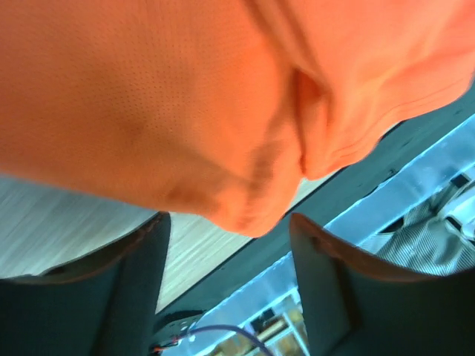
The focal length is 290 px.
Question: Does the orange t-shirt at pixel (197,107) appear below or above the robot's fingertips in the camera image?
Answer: Above

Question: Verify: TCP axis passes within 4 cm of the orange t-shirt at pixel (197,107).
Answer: Nope

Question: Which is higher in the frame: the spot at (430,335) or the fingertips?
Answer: The fingertips

